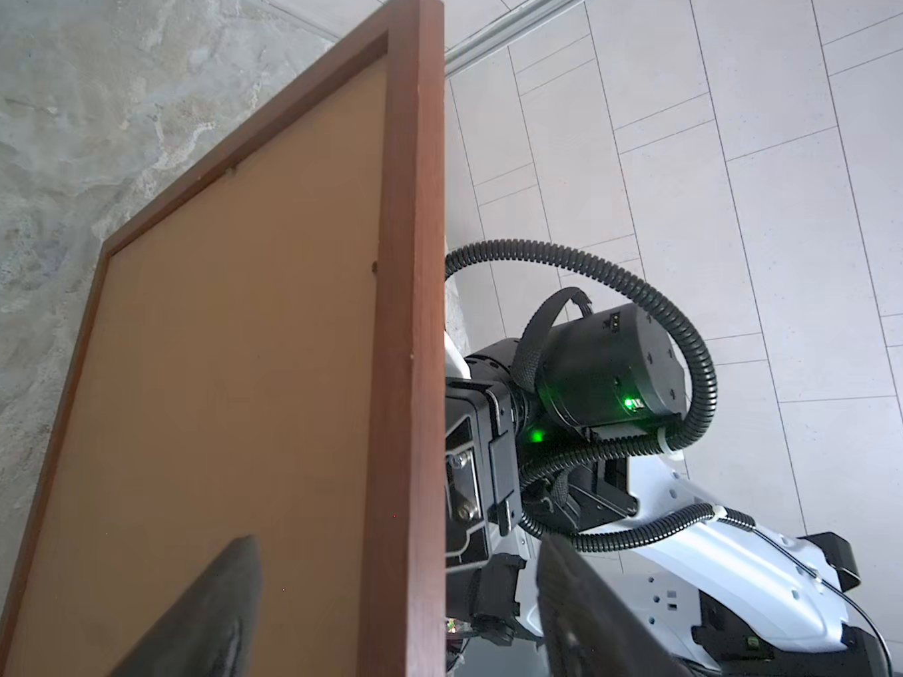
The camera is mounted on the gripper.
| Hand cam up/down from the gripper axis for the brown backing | Down. |
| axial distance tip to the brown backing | 7.9 cm. |
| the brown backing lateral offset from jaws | 14.0 cm left. |
